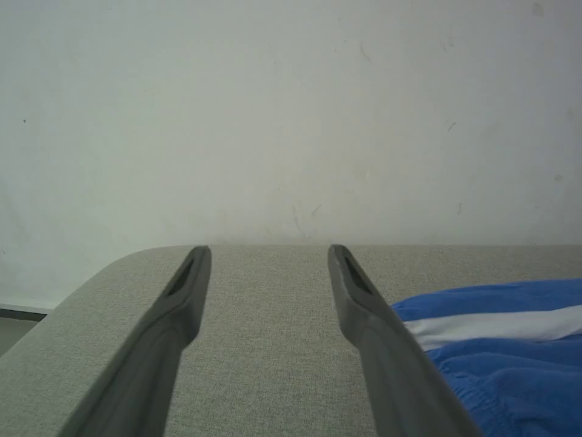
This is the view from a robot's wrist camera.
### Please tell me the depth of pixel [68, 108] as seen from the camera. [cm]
46.5 cm.

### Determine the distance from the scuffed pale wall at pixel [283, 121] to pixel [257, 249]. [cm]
18.9 cm.

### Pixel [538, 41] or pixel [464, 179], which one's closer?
Pixel [538, 41].

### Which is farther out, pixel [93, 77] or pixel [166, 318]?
Pixel [93, 77].

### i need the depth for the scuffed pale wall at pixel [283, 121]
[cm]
43.3 cm.

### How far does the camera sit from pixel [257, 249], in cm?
41.1 cm.

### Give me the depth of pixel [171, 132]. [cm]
46.4 cm.

